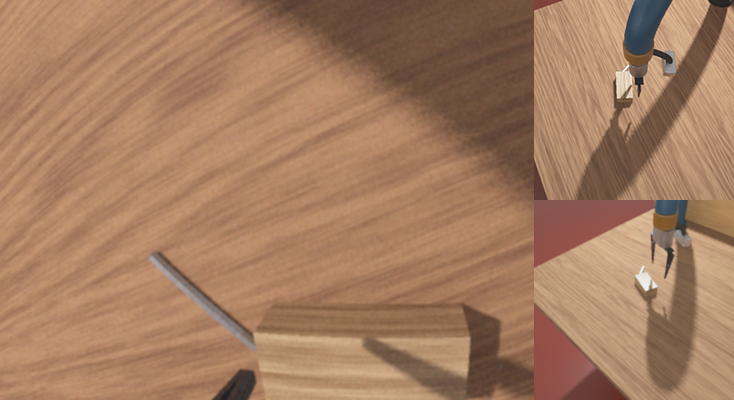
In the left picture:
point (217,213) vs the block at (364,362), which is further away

point (217,213)

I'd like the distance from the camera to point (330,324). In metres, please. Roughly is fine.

0.16m

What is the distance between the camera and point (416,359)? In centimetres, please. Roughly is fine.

14cm

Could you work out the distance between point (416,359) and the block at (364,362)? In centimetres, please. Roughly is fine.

2cm

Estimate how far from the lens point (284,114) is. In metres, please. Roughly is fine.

0.17m

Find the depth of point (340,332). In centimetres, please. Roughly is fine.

15cm

